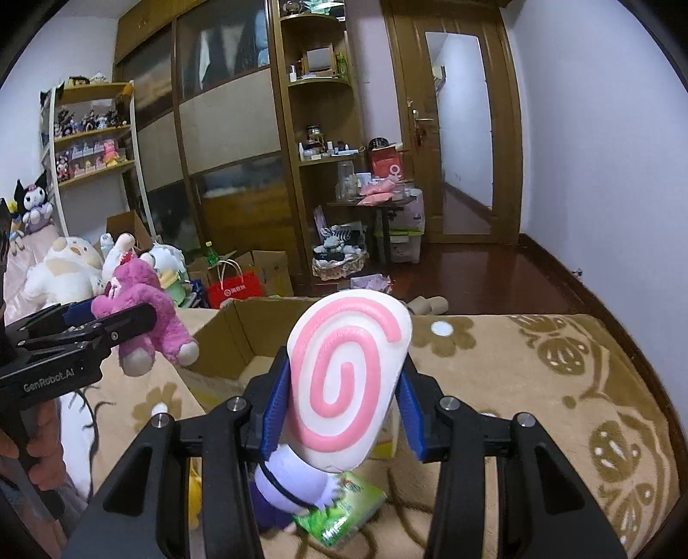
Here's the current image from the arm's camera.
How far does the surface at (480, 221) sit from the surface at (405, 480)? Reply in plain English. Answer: 2.019 meters
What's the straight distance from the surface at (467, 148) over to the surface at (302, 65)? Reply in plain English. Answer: Close to 1.236 meters.
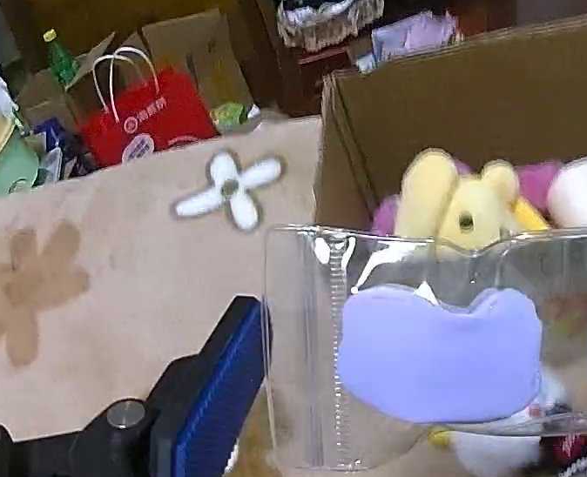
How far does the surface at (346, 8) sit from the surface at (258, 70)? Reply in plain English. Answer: 0.347 meters
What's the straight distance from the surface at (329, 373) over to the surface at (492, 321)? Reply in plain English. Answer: Close to 0.037 meters.
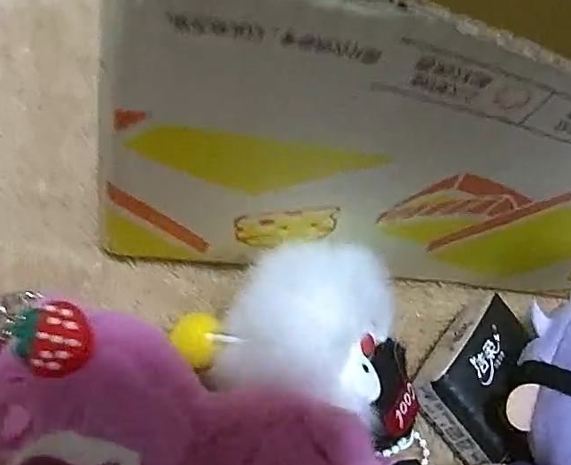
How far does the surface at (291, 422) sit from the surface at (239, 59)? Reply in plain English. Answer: 0.064 meters
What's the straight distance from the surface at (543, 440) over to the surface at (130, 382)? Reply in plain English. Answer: Close to 0.115 meters.
